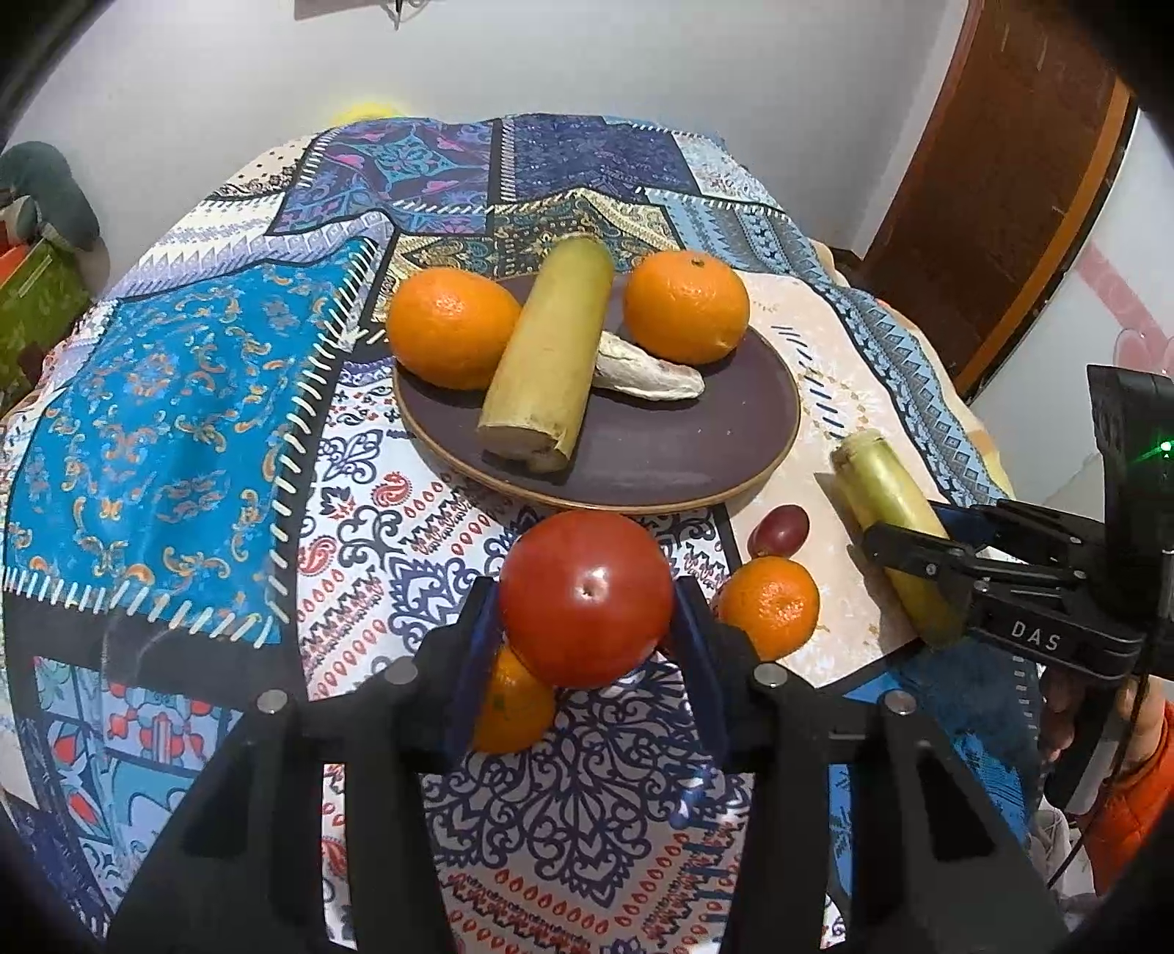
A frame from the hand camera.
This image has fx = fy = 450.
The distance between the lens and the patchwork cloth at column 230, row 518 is 6 inches.
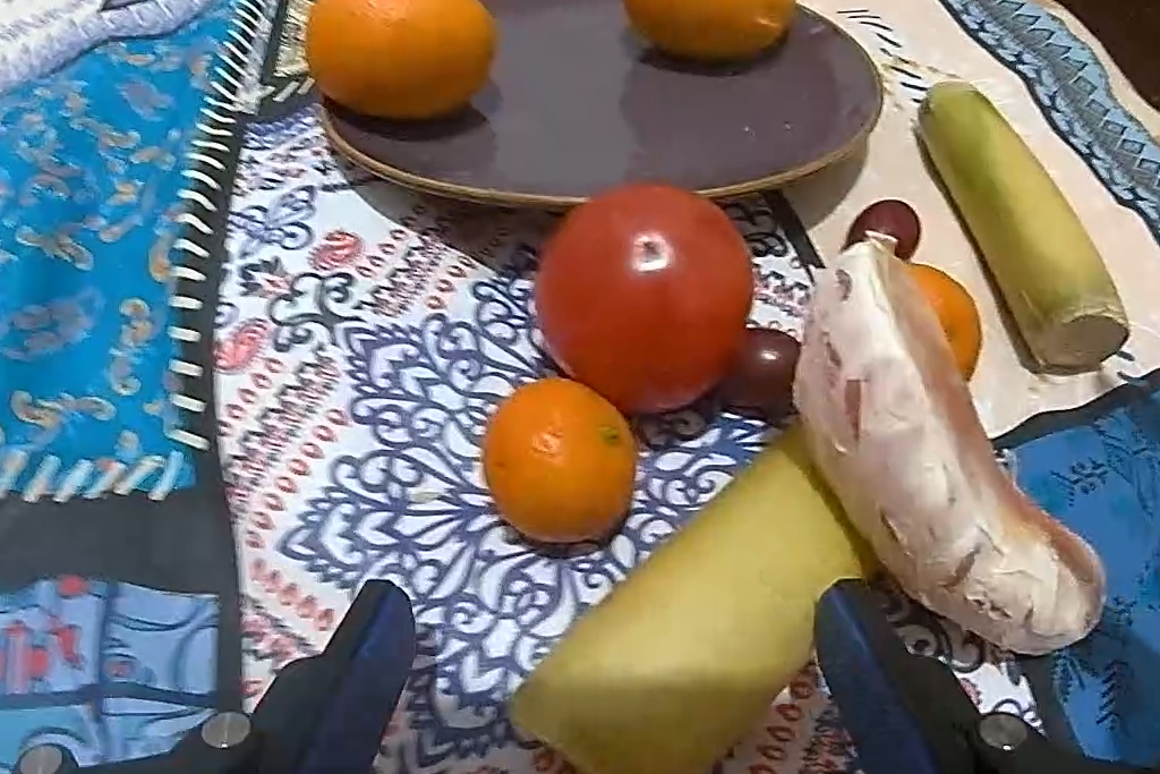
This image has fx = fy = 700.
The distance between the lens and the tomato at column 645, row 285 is 5 inches.
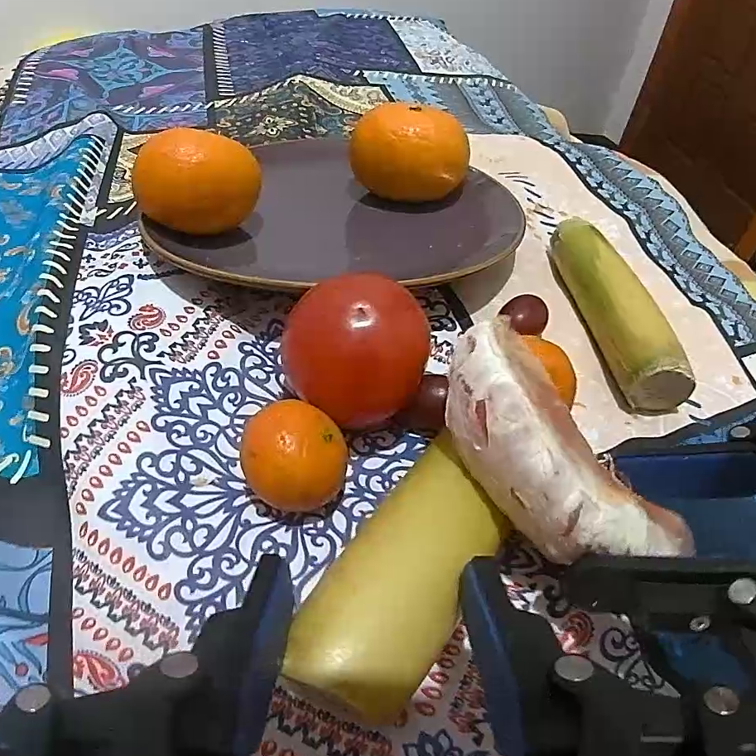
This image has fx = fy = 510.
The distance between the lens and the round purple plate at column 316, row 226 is 9 inches.
